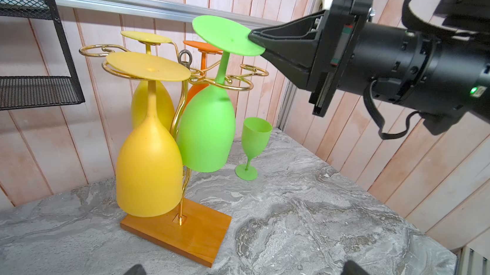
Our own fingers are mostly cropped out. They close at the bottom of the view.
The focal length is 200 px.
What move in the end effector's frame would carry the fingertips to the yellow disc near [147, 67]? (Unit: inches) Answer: 3.8 inches left / 3.0 inches up / 6.0 inches forward
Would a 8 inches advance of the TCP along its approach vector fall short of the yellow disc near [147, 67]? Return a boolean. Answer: false
